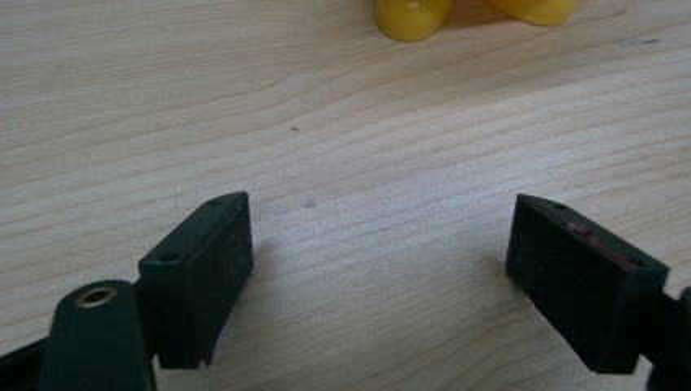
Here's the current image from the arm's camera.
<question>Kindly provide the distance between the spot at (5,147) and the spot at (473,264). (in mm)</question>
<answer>160 mm</answer>
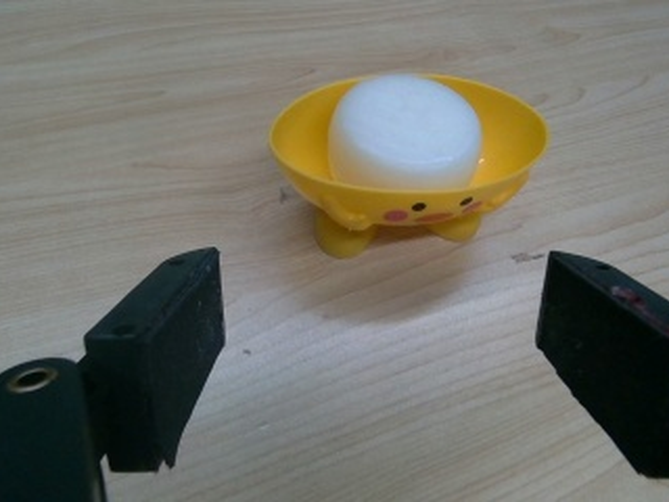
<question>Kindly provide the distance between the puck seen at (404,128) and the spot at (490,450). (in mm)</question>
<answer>133 mm</answer>
